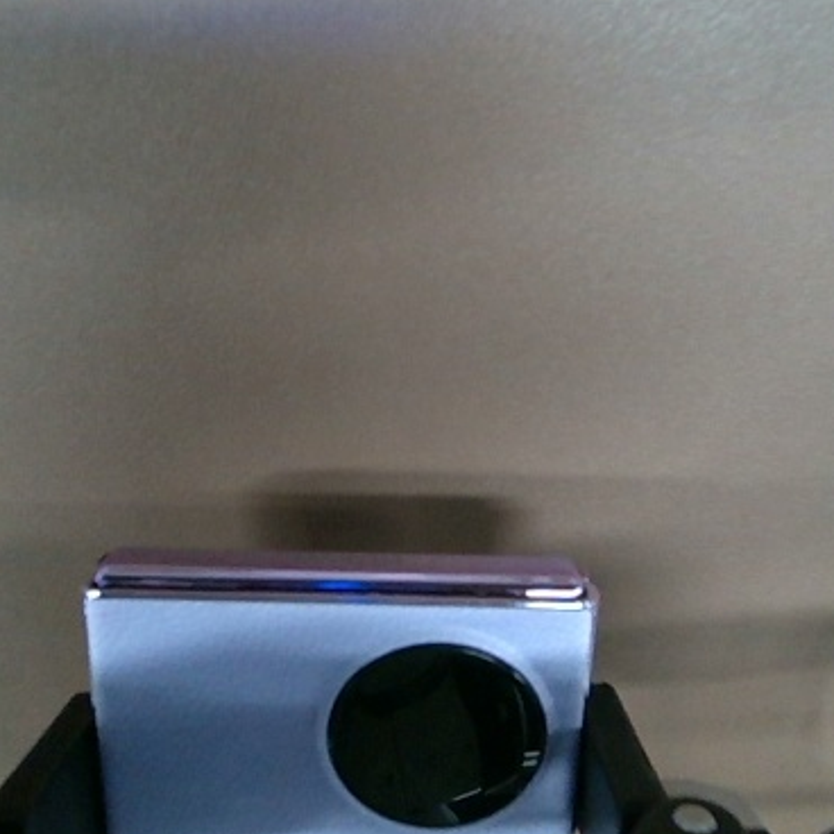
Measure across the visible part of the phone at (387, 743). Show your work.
True span ≈ 7.3 cm
Opposite edges: (100, 743), (576, 743)
Span in pixels = 576 - 100 = 476 px
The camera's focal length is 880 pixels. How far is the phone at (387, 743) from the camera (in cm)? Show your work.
Distance from the camera = focal length · true span / span in pixels = 880 · 7.3 / 476 = 13.5 cm
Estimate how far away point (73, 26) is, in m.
0.124
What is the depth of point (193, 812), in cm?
13.7
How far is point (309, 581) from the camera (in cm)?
13.0
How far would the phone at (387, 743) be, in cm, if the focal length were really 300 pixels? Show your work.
Distance from the camera = focal length · true span / span in pixels = 300 · 7.3 / 476 = 4.6 cm
